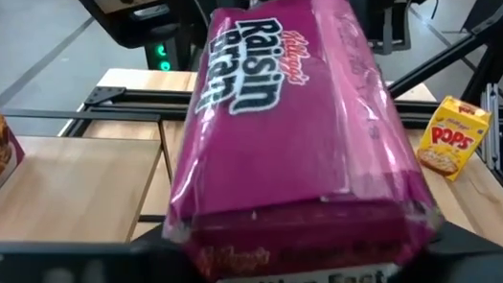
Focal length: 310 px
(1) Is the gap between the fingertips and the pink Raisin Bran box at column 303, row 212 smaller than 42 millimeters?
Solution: no
